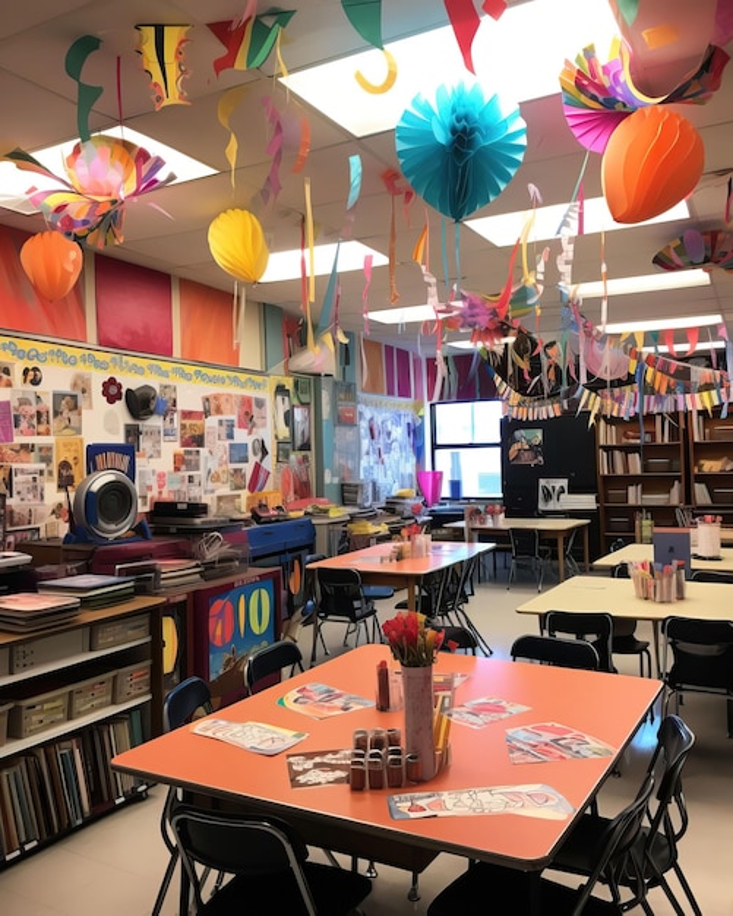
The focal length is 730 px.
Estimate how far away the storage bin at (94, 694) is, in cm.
331.4
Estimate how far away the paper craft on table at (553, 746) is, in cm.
206.2
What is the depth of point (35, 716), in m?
3.04
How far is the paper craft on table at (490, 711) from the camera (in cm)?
237.1
